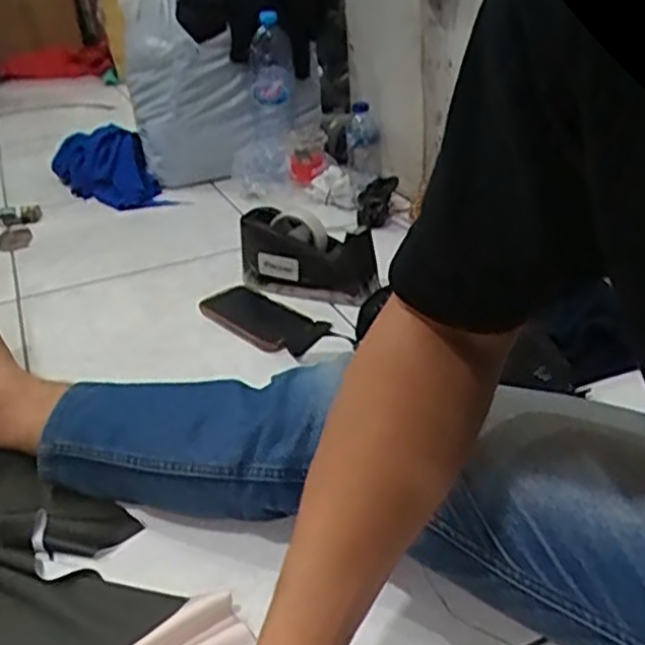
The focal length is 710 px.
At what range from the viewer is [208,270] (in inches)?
42.32

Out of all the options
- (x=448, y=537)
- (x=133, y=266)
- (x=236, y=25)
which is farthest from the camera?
(x=236, y=25)

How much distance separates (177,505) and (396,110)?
33.01 inches

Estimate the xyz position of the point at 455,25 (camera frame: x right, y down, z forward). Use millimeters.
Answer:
(204, -455, 1092)

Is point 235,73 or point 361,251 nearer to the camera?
point 361,251

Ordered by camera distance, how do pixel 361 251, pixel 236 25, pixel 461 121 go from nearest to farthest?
pixel 461 121
pixel 361 251
pixel 236 25

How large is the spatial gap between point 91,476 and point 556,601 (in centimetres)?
40.7

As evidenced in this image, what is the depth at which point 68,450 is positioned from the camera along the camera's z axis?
0.650 m

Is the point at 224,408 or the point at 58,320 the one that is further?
the point at 58,320

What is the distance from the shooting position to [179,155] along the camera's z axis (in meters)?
1.352

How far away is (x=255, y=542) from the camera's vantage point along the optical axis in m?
0.603

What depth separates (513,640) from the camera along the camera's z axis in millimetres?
521

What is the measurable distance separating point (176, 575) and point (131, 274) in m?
0.625

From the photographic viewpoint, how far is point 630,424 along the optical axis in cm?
46.7

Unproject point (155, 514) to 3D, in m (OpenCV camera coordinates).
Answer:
(-0.149, 0.172, 0.639)

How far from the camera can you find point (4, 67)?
2.385 metres

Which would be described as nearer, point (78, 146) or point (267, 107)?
point (267, 107)

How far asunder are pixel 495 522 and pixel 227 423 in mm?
233

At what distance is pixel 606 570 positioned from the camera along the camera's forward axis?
0.432 metres

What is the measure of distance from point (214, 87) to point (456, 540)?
104.9 cm

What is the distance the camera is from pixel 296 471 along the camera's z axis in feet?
1.781

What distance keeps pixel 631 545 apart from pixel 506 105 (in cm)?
27.2

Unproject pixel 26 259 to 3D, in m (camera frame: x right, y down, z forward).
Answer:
(-0.485, -0.103, 1.171)
